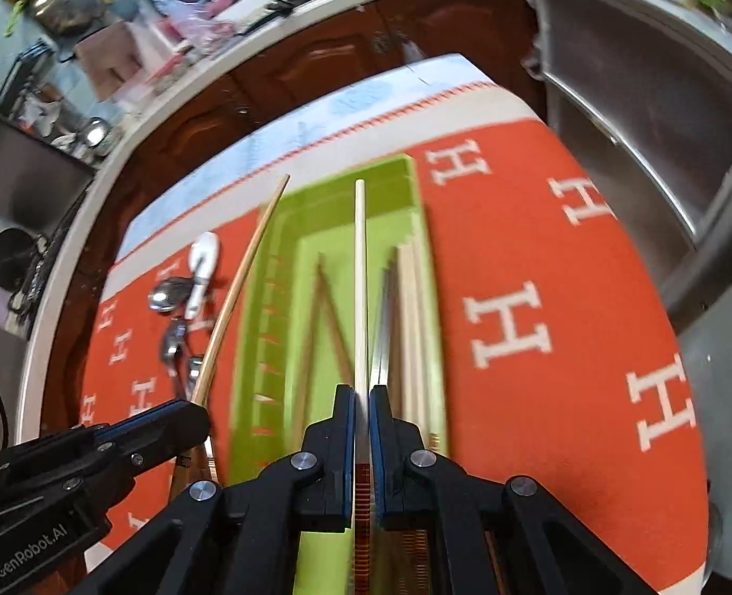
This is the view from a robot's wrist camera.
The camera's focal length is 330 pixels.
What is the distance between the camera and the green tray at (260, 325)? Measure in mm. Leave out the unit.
204
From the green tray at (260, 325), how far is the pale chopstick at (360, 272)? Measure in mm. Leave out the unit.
92
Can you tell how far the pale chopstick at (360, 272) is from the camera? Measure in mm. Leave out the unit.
148
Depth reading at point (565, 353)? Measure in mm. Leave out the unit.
160
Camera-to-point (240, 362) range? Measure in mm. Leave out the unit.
183
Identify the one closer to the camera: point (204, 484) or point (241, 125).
point (204, 484)
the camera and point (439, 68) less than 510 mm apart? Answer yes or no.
yes
